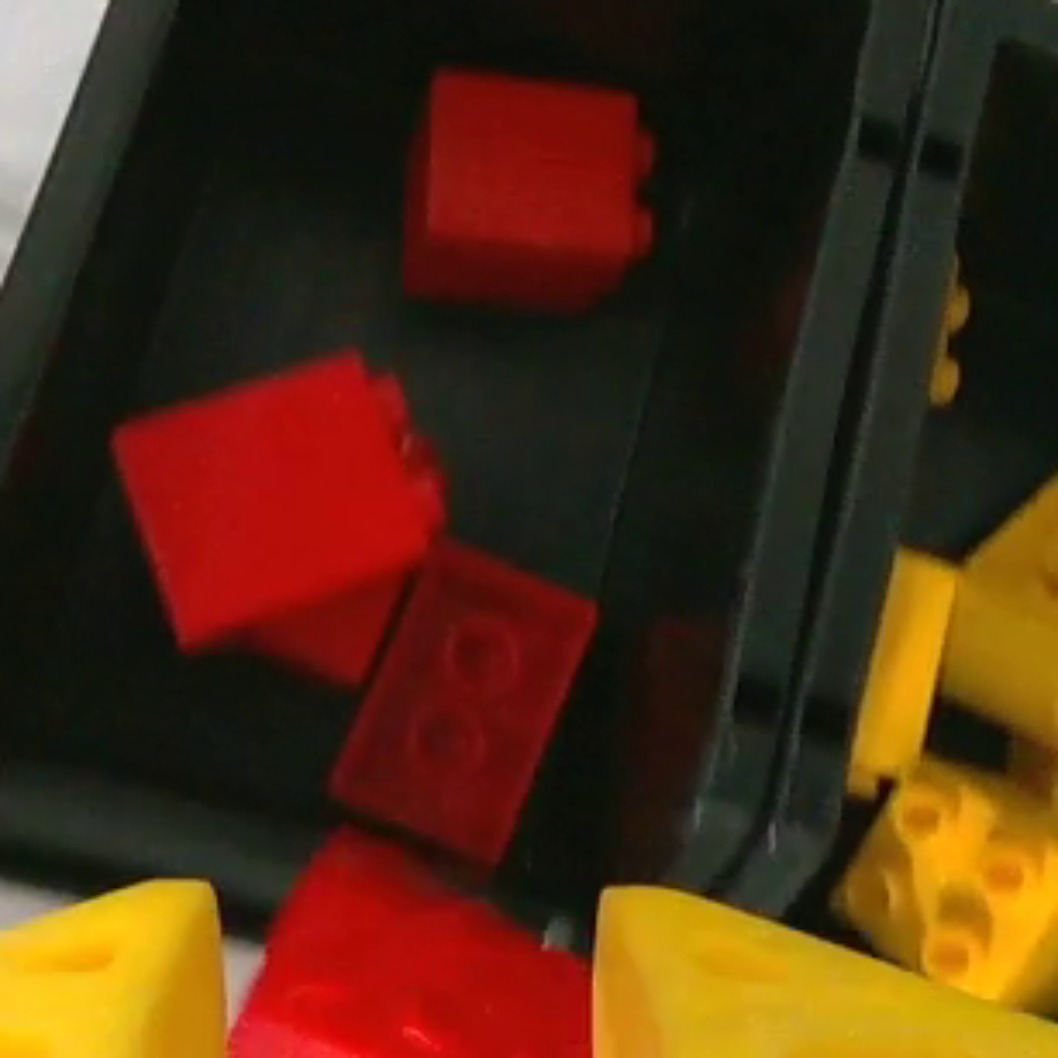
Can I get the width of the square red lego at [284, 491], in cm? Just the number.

4.4

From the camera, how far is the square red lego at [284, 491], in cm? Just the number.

20.0

